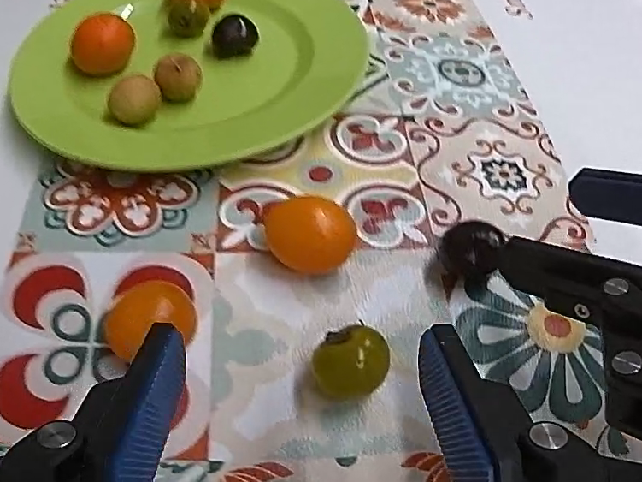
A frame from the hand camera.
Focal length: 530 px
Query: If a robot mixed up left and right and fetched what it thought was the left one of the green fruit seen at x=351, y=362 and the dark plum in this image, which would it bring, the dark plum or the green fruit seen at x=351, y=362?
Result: the dark plum
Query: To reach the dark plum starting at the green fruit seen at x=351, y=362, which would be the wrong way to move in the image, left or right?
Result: left
